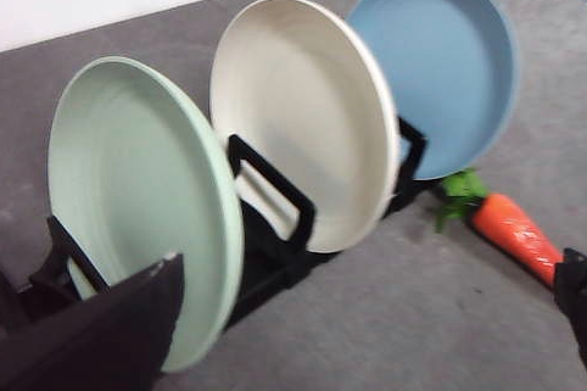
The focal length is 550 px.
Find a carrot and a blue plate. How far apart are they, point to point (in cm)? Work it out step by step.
Carrot: at (498, 218), depth ≈ 50.9 cm
Blue plate: at (441, 42), depth ≈ 53.8 cm
Difference in the image plane ≈ 17.6 cm
Depth difference = 53.8 − 50.9 = 2.9 cm
Total distance = √(difference in the image plane² + depth difference²) = √(17.6² + 2.9²) = 17.8 cm
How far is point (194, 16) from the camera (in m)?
0.743
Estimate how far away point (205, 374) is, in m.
0.398
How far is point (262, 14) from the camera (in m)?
0.433
